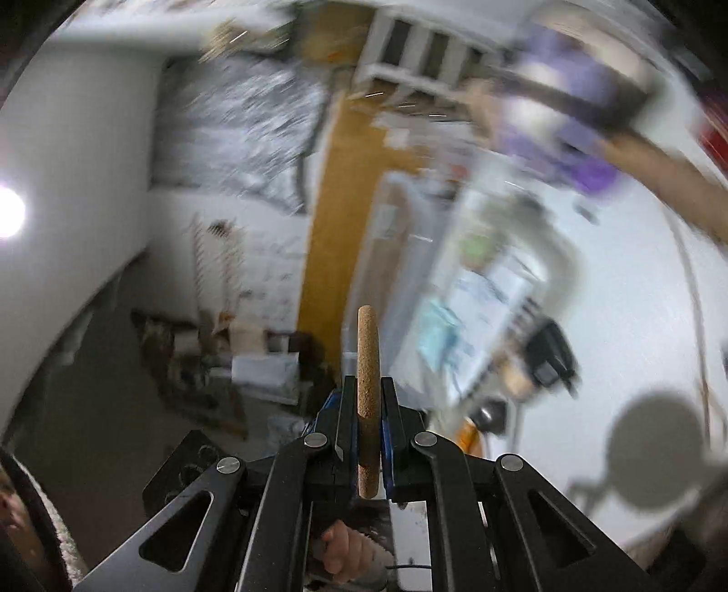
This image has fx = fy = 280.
What's the camera depth reading for the spot at pixel (355, 143) (millimetres)?
About 988 millimeters

Is the distance from the camera to the spot at pixel (554, 209) greater than the distance to the spot at pixel (497, 247)?
No

Estimate how far from the lens the spot at pixel (203, 248) is. (Unit: millimetres)
About 1209 millimeters

Less than 740 millimeters from the camera: is that where the spot at pixel (182, 323) is?
No

What depth would a depth sensor at the camera report for the spot at pixel (298, 173) (millimetres)?
About 1055 millimeters

what is distance of the spot at pixel (344, 211) to the camera
(Unit: millimetres)
About 1168 millimeters

